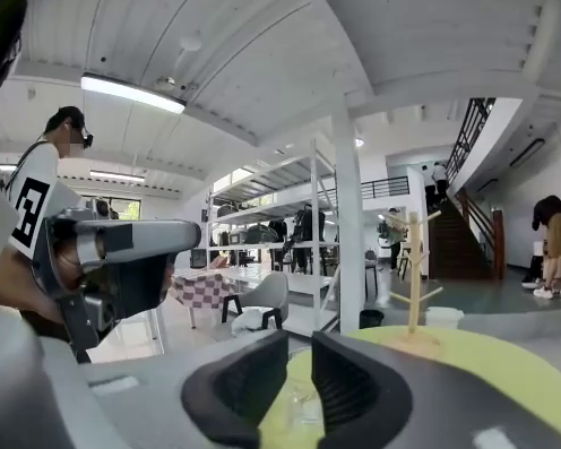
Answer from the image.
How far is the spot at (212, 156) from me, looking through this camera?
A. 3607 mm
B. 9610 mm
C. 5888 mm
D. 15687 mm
A.
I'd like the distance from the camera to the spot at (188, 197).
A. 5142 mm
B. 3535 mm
A.
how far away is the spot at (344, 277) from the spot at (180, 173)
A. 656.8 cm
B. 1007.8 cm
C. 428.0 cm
C.
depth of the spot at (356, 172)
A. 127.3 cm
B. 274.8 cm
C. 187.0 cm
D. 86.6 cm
C.
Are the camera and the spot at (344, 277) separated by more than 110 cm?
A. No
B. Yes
B.
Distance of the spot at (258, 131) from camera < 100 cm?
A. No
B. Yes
A.
